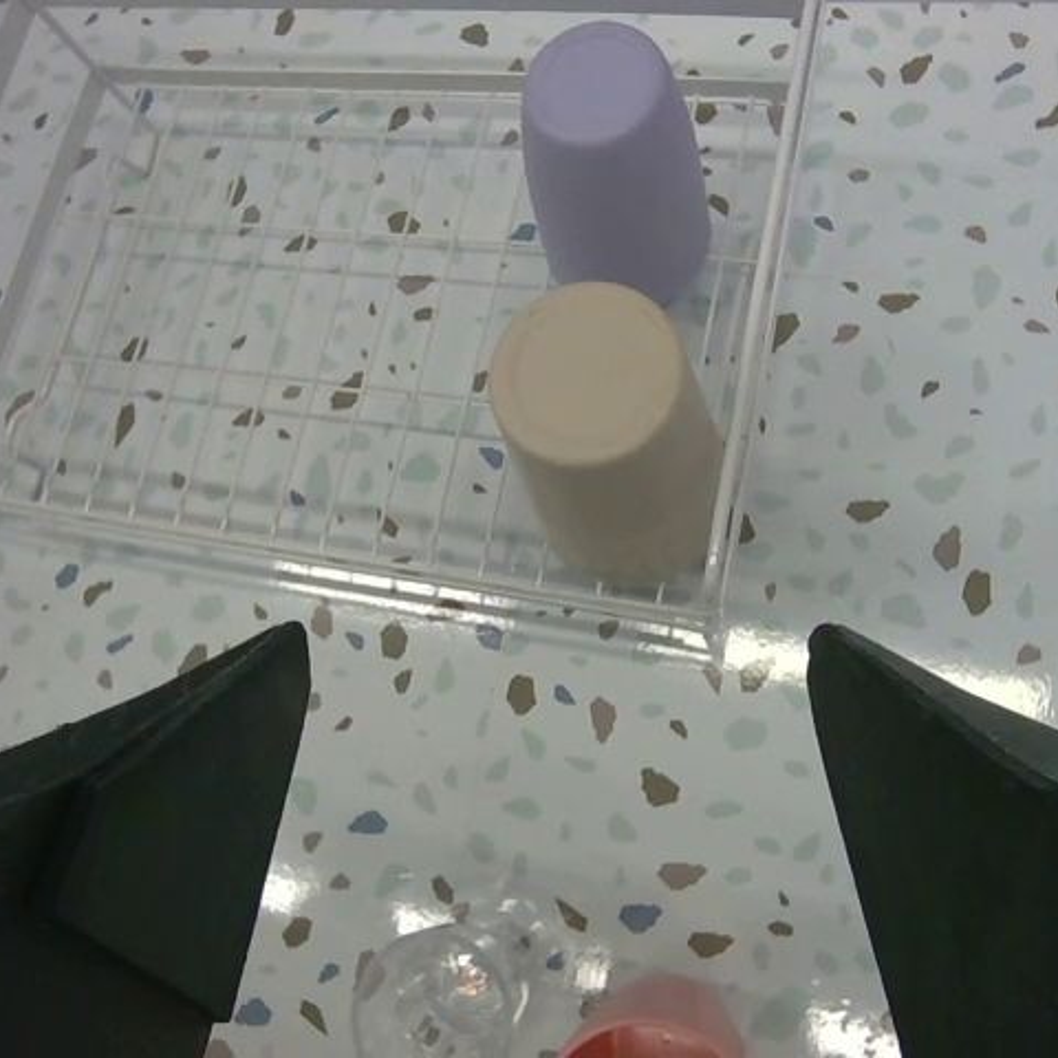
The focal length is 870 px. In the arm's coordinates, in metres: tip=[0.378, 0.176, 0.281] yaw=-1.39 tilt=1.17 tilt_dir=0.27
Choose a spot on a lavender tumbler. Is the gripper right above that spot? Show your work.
Lavender tumbler: at (618, 192)
Where the gripper would land: (671, 738)
Error right in the picture ≈ -0.004 m
Error up in the picture ≈ 0.195 m
Picture right, in the arm's axes = (cos(yaw), sin(yaw)) = (cos(-1.39), sin(-1.39)) = (0.180, -0.984)
Picture up, in the arm's axes = (-sin(yaw), cos(yaw)) = (0.984, 0.180)
Move = error right × picture right + error up × picture up = -0.004 × (0.180, -0.984) + 0.195 × (0.984, 0.180) = (0.191, 0.039) m
New position = tip + move = (0.378, 0.176) + (0.191, 0.039) = (0.569, 0.215) m
Distance to move = √(0.191² + 0.039²) = 0.195 m
Lined up (within 0.02 m)? 0.195 ≥ 0.02, so no
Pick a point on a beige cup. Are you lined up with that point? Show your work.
Beige cup: at (607, 428)
Where the gripper would land: (671, 738)
Error right in the picture ≈ -0.002 m
Error up in the picture ≈ 0.078 m
Picture right, in the arm's axes = (cos(yaw), sin(yaw)) = (cos(-1.39), sin(-1.39)) = (0.180, -0.984)
Picture up, in the arm's axes = (-sin(yaw), cos(yaw)) = (0.984, 0.180)
Move = error right × picture right + error up × picture up = -0.002 × (0.180, -0.984) + 0.078 × (0.984, 0.180) = (0.076, 0.016) m
New position = tip + move = (0.378, 0.176) + (0.076, 0.016) = (0.454, 0.192) m
Distance to move = √(0.076² + 0.016²) = 0.078 m
Lined up (within 0.02 m)? 0.078 ≥ 0.02, so no
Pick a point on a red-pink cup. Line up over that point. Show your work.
Red-pink cup: at (666, 1015)
Where the gripper would land: (671, 738)
Error right in the picture ≈ 0.003 m
Error up in the picture ≈ -0.097 m
Picture right, in the arm's axes = (cos(yaw), sin(yaw)) = (cos(-1.39), sin(-1.39)) = (0.180, -0.984)
Picture up, in the arm's axes = (-sin(yaw), cos(yaw)) = (0.984, 0.180)
Move = error right × picture right + error up × picture up = 0.003 × (0.180, -0.984) + (-0.097) × (0.984, 0.180) = (-0.095, -0.020) m
New position = tip + move = (0.378, 0.176) + (-0.095, -0.020) = (0.283, 0.156) m
Distance to move = √((-0.095)² + (-0.020)²) = 0.097 m
Lined up before the move (within 0.02 m)? 0.097 ≥ 0.02, so no
